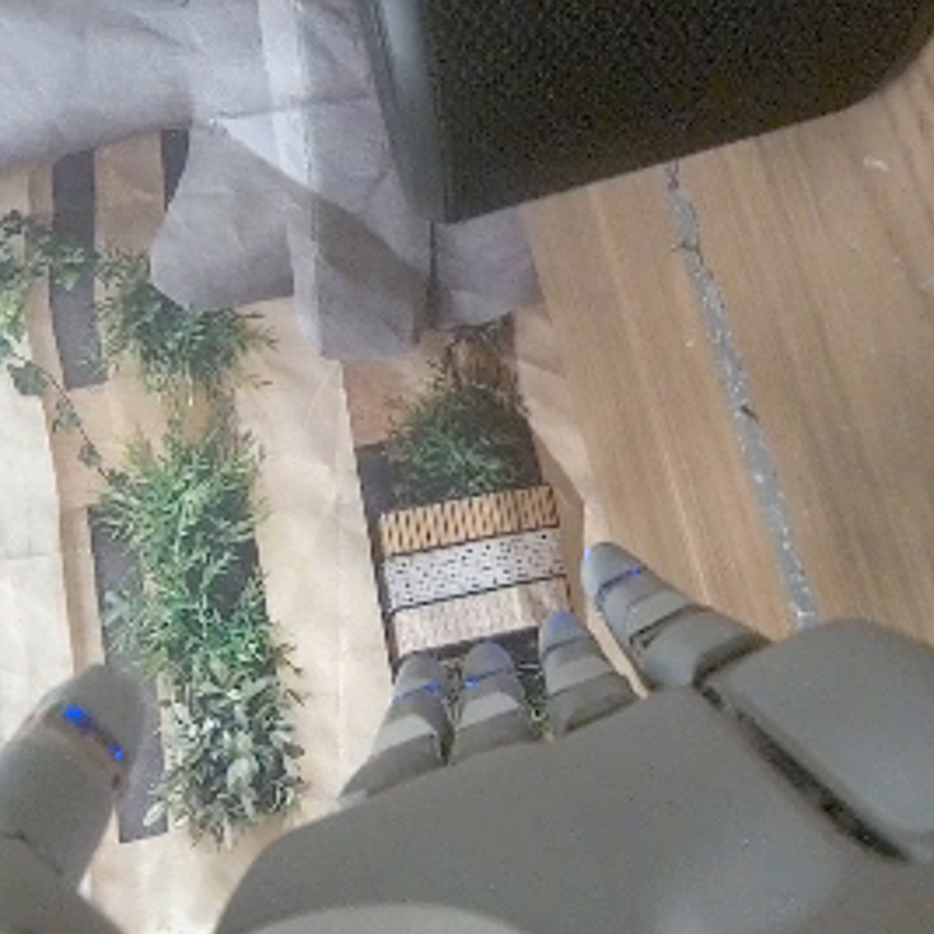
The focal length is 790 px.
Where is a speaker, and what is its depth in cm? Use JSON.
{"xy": [599, 40], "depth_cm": 13.8}
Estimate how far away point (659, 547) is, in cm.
41.3
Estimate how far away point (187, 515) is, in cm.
51.7
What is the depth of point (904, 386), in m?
0.18
